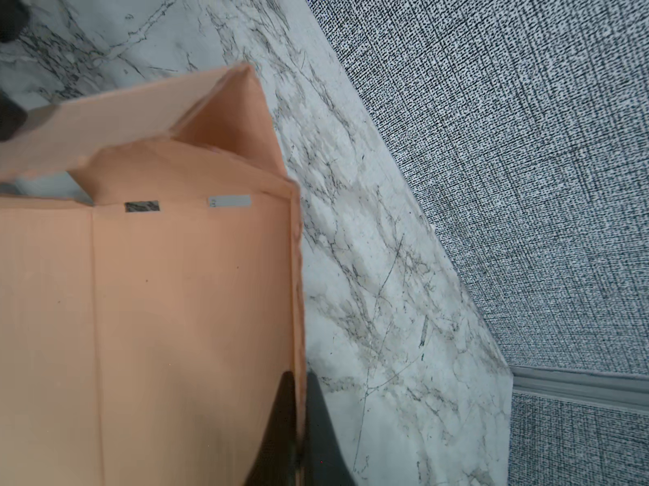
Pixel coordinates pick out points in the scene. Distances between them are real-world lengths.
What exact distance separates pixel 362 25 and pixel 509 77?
193 millimetres

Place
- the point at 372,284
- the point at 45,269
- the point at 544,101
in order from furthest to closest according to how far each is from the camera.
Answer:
1. the point at 544,101
2. the point at 372,284
3. the point at 45,269

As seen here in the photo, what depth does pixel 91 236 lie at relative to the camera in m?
0.130

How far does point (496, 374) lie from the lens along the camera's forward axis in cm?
50.9

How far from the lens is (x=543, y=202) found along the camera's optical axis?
1.342ft

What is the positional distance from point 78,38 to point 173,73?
0.188 ft

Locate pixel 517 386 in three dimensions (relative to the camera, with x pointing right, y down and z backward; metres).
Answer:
(0.387, 0.271, -0.599)

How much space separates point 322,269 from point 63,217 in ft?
0.643

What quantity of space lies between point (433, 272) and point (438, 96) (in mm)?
234

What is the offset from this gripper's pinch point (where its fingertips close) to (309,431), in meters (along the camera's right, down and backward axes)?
(0.005, -0.004, 0.027)

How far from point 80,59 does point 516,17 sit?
41.2 centimetres

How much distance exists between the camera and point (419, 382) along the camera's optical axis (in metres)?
0.347

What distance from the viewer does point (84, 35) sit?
0.161m

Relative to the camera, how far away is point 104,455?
5.03 inches

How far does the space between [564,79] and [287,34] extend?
314mm

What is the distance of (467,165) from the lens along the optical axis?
41.8 cm

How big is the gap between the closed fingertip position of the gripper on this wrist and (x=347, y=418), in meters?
0.195

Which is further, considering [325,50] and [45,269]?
[325,50]

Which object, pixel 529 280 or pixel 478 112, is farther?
pixel 529 280

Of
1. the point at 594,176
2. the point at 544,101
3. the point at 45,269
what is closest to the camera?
the point at 45,269

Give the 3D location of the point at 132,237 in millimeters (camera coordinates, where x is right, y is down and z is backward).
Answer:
(-95, -3, -126)

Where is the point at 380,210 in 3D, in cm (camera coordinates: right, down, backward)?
(7.0, -4.0, -36.0)

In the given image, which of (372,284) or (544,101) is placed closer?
(372,284)

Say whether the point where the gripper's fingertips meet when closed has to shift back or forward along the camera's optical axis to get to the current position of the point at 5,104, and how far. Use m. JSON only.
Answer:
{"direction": "back", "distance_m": 0.033}

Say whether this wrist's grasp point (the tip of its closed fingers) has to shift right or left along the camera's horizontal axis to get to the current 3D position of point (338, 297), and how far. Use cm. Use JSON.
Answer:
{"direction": "right", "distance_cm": 2.1}

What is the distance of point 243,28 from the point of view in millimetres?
257

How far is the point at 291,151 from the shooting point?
0.889 feet
